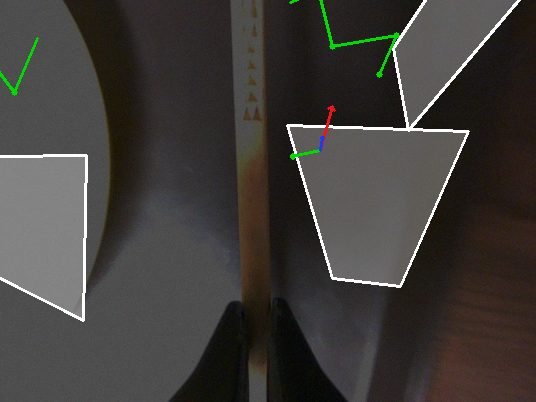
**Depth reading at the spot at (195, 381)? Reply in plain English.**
Seen from the camera, the spot at (195, 381) lies at a depth of 6 centimetres.

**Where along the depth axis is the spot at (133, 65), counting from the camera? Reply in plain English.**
The camera is separated from the spot at (133, 65) by 12 centimetres.

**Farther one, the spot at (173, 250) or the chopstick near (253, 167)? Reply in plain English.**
Between the spot at (173, 250) and the chopstick near (253, 167), the object deeper in the scene is the spot at (173, 250).

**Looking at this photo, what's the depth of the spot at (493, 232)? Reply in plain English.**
The spot at (493, 232) appears at a camera distance of 13 centimetres.

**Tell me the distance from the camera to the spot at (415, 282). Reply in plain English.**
The estimated depth of the spot at (415, 282) from the camera is 13 centimetres.

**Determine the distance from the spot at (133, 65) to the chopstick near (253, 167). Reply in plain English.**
A straight line from the spot at (133, 65) to the chopstick near (253, 167) would be 6 centimetres long.

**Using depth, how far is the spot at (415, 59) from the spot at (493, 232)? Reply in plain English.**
Measured point to point, the spot at (415, 59) and the spot at (493, 232) are 7 centimetres apart.

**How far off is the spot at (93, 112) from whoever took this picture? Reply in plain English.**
From the lens, the spot at (93, 112) is about 12 centimetres away.

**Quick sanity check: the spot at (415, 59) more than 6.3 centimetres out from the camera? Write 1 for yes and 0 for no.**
1

